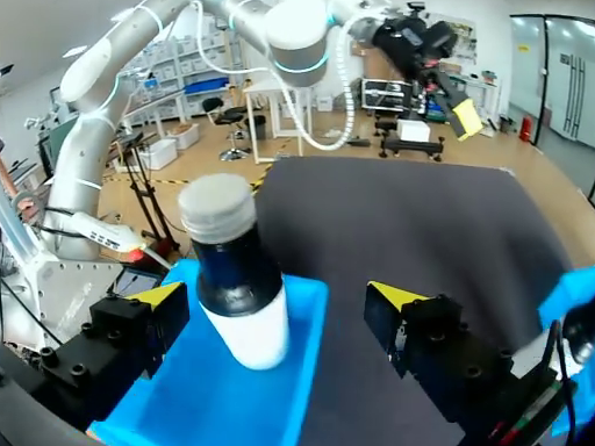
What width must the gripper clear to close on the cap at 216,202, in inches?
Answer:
1.4 in
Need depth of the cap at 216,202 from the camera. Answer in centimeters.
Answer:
Maybe 11.5 cm.
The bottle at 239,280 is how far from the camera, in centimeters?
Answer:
Close to 13.3 cm.
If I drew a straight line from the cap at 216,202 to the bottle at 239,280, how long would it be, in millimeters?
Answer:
That's roughly 49 mm.
